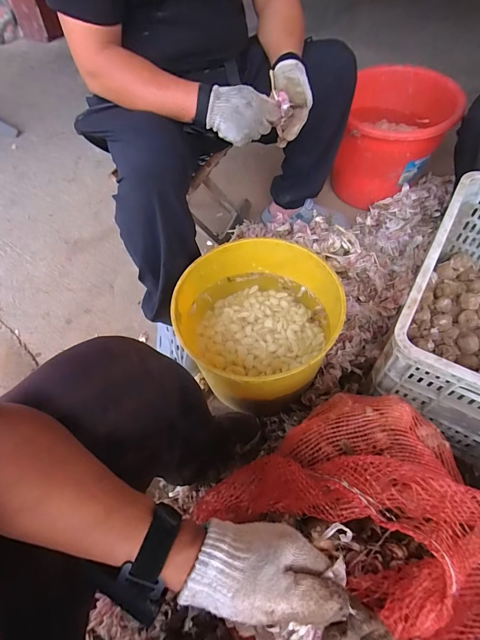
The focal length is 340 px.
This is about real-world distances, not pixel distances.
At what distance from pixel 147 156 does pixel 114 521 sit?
52.2 centimetres

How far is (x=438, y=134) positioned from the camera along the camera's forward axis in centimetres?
87.3

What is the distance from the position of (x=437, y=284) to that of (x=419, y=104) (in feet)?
1.90

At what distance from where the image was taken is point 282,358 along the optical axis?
2.290 ft

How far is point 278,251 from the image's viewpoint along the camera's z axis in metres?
0.73

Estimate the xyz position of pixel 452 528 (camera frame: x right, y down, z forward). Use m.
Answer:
(0.231, 0.227, 0.367)

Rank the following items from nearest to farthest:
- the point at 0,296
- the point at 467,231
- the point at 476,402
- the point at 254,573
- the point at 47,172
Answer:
the point at 254,573, the point at 476,402, the point at 467,231, the point at 0,296, the point at 47,172

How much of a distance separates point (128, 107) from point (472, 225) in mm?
843

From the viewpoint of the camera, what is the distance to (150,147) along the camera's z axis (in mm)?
552

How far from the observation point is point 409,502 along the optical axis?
1.298 ft

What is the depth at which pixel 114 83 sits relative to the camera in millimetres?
611

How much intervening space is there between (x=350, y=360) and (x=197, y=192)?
777 mm

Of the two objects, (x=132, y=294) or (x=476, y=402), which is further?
(x=132, y=294)

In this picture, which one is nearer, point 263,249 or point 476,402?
point 476,402

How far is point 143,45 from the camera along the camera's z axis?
2.142 feet

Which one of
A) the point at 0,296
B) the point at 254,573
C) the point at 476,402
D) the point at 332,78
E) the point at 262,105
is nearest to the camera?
the point at 254,573

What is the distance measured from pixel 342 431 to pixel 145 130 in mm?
588

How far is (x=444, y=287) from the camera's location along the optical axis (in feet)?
2.86

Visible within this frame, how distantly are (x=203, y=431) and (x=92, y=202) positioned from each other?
1015mm

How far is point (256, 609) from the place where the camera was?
9.17 inches

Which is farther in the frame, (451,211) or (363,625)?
(451,211)

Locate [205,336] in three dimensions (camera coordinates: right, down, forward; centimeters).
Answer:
(-7.5, 3.7, 73.9)

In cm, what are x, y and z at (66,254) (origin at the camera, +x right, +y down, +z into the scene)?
(-58.5, -22.2, 114.2)
